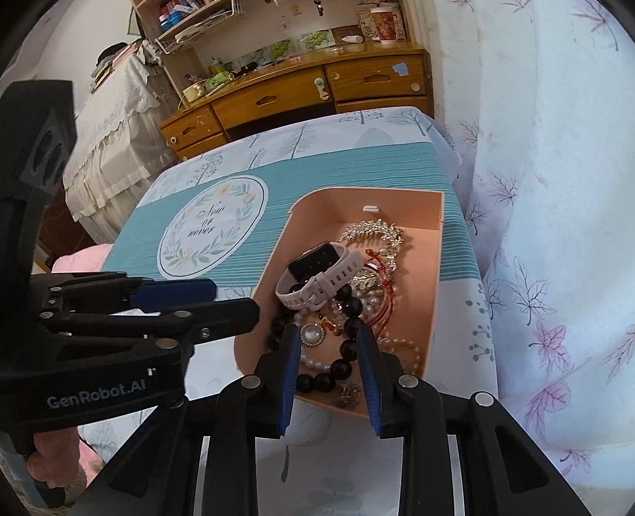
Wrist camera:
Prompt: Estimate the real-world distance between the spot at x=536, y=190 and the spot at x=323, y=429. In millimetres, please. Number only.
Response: 309

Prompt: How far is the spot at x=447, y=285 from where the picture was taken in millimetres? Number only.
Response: 190

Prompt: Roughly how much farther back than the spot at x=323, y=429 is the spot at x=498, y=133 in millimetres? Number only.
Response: 156

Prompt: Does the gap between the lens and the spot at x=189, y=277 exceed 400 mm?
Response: No.

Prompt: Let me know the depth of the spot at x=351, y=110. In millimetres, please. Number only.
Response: 818

